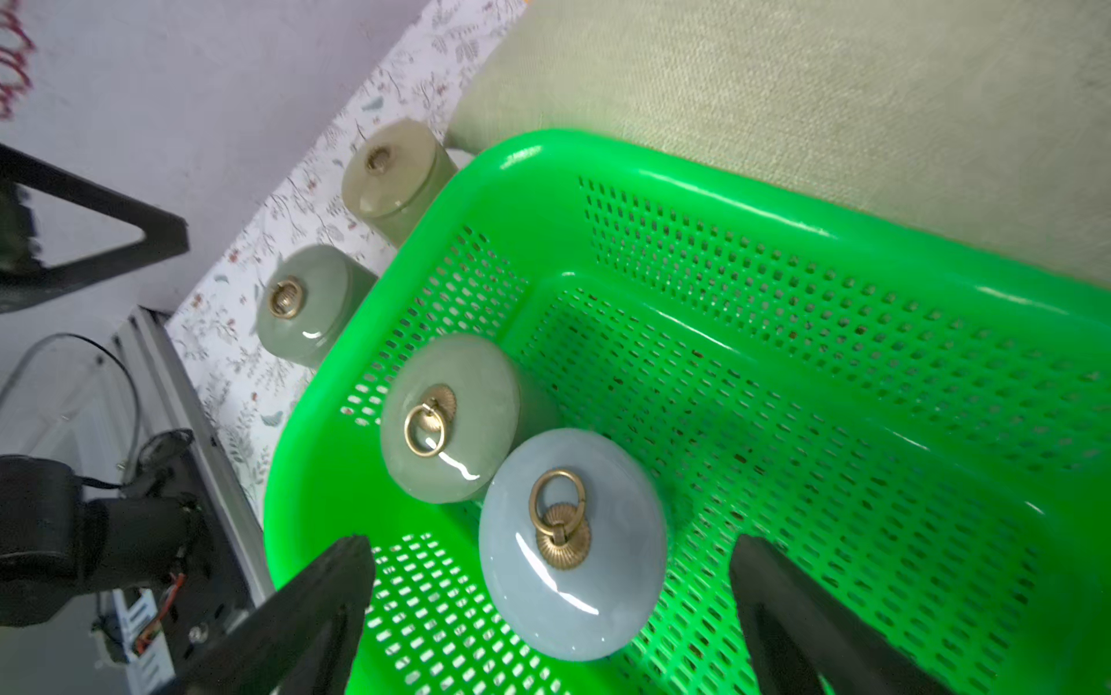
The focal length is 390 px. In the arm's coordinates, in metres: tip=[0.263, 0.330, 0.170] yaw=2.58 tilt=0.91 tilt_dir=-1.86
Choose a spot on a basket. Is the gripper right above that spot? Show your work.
Basket: at (846, 382)
Spot straight below the gripper: (607, 546)
Error right in the picture ~ 0.115 m
Error up in the picture ~ 0.070 m
Picture right, in the arm's axes = (cos(yaw), sin(yaw)) = (cos(2.58), sin(2.58)) = (-0.846, 0.533)
Picture up, in the arm's axes = (-sin(yaw), cos(yaw)) = (-0.533, -0.846)
Move = error right * picture right + error up * picture up = 0.115 * (-0.846, 0.533) + 0.070 * (-0.533, -0.846) = (-0.135, 0.002) m
Target = tip + move = (0.263, 0.330) + (-0.135, 0.002) = (0.128, 0.332) m
Length of the move = sqrt((-0.135)**2 + 0.002**2) = 0.135 m
Lined up (within 0.02 m)? 0.135 >= 0.02, so no
